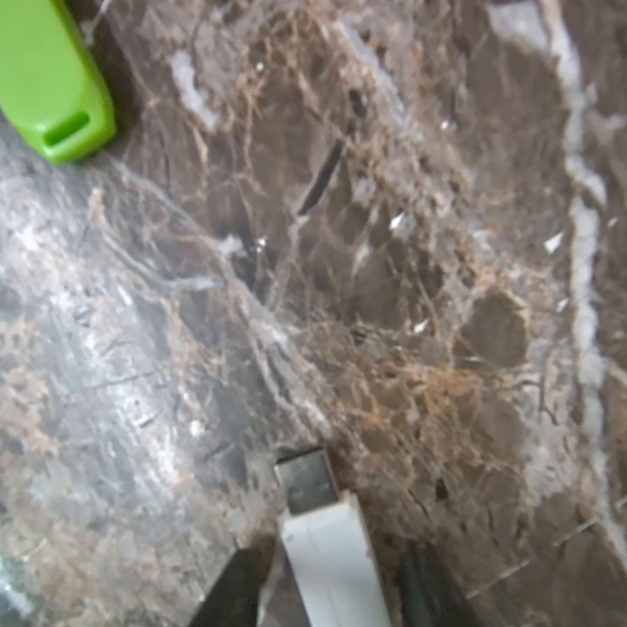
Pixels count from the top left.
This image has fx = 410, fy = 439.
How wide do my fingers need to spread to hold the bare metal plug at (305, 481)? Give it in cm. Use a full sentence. A gripper closing on the bare metal plug at (305, 481) needs an opening of about 1.2 centimeters.
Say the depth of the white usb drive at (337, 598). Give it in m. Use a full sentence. Measured from the camera, the white usb drive at (337, 598) is 0.091 meters away.
